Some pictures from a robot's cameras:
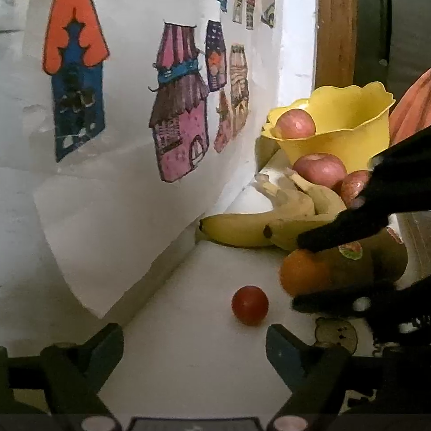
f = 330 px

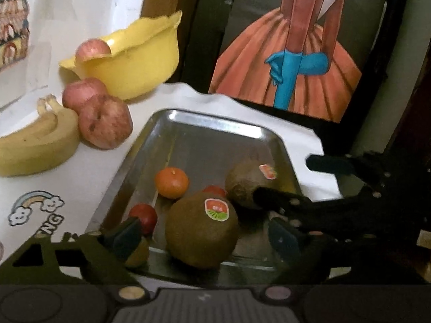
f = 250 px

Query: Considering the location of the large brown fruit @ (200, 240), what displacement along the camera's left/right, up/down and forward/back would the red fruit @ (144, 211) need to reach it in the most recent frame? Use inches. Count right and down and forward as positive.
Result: +1.8, +0.5, -1.1
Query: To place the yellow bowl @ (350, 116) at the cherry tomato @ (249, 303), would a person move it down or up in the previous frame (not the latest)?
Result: down
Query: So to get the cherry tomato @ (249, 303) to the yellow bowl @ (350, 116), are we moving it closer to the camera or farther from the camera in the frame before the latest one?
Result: farther
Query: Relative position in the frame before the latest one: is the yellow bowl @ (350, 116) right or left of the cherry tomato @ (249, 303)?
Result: right
